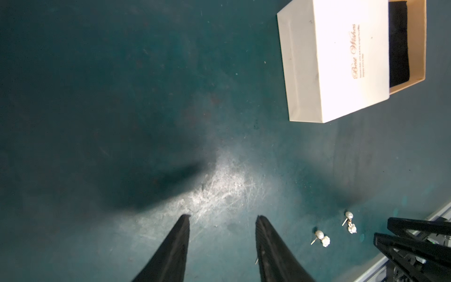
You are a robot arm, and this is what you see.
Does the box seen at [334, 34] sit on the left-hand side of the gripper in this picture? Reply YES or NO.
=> NO
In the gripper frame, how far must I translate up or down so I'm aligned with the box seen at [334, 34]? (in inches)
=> Offset is 3.9 inches up.
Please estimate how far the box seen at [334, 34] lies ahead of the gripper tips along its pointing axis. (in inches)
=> Around 3.0 inches to go.
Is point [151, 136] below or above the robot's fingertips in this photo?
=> Point [151, 136] appears above the robot's fingertips in the photo.
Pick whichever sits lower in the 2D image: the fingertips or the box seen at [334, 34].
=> The fingertips are lower in the 2D image.
